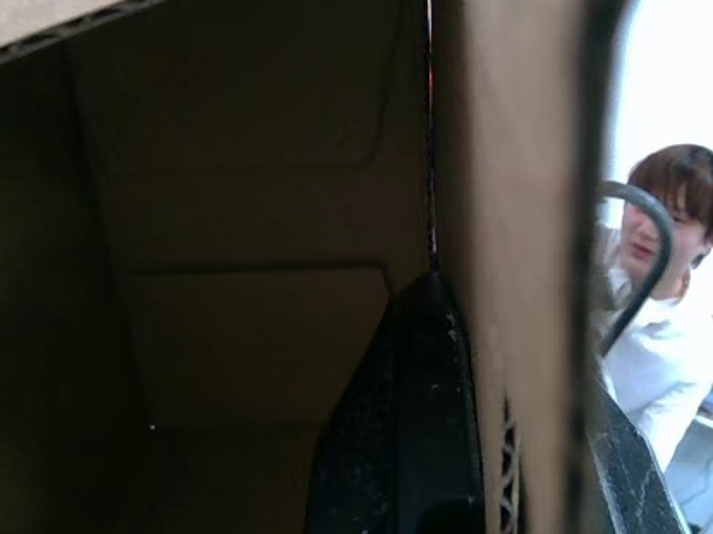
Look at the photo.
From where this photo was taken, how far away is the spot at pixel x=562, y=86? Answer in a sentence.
The depth is 5.1 centimetres.
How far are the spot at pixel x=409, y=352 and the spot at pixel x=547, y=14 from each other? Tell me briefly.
About 3.7 centimetres, straight-line.
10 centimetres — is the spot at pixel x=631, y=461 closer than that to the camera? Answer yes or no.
yes
